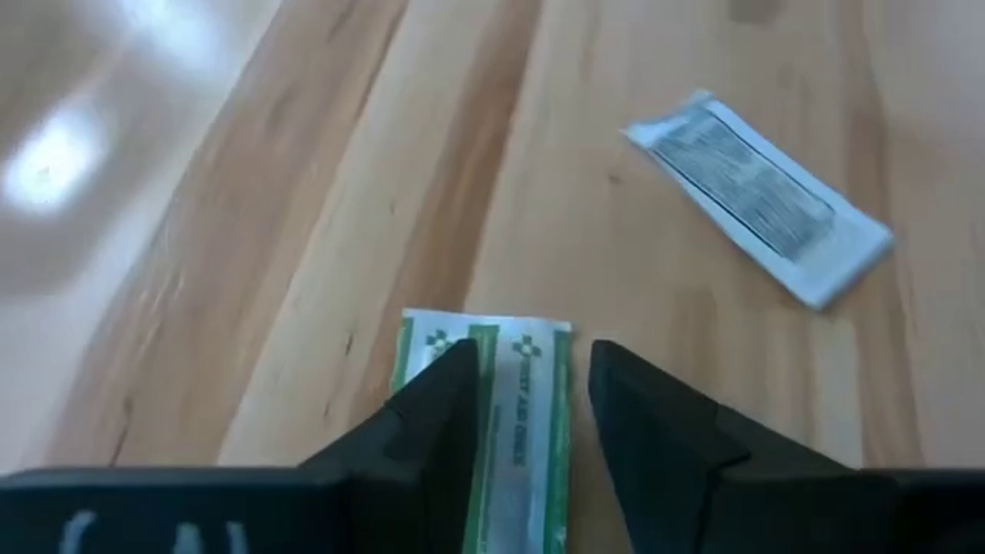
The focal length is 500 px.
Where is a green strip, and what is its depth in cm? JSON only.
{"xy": [556, 520], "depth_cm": 9.3}
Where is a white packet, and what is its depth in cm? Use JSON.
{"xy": [791, 222], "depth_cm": 11.2}
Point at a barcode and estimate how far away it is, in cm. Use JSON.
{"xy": [730, 171], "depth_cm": 11.8}
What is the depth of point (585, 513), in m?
0.09
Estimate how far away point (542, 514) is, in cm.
9.3
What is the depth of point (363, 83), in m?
0.14
